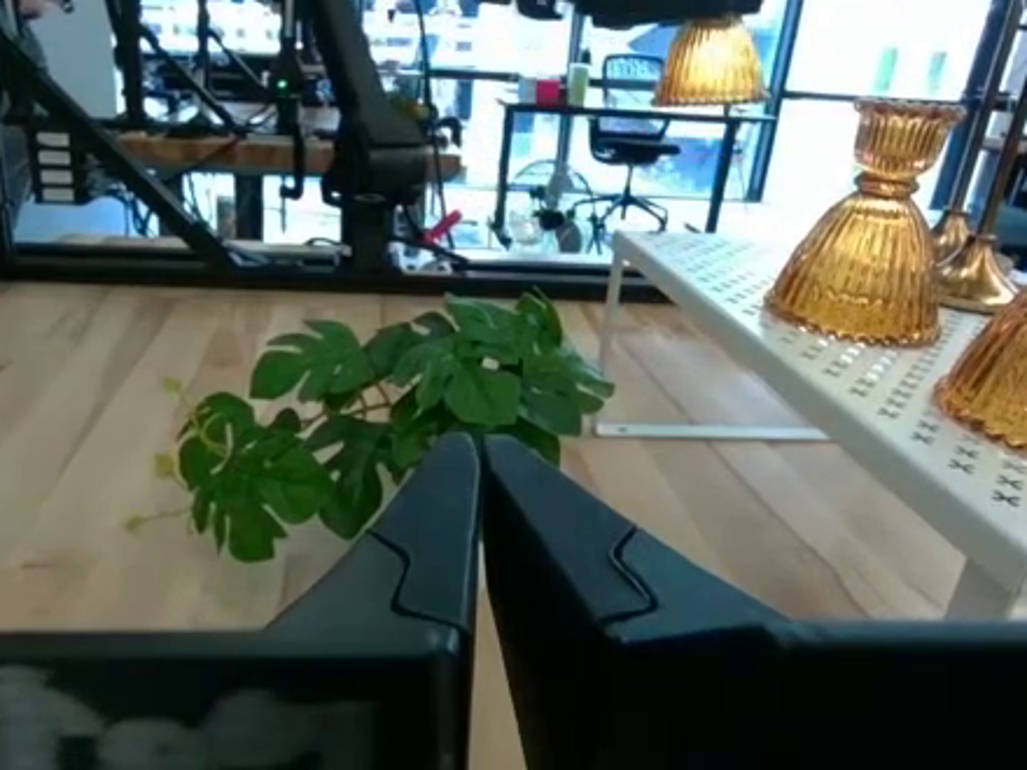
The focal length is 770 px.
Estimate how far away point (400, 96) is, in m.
0.750
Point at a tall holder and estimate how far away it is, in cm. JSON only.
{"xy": [976, 290], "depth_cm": 35.2}
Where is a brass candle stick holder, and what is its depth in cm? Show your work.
Position in the image: (853, 290)
Endpoints: (849, 337), (877, 100)
Span in the image = √((877 - 849)² + (337 - 100)²) = 239 px
Actual span ≈ 9.7 cm
Depth = focal length · actual span / span in the image = 770 · 9.7 / 239 = 31.3 cm
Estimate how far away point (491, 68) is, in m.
3.194
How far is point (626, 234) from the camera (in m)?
0.453
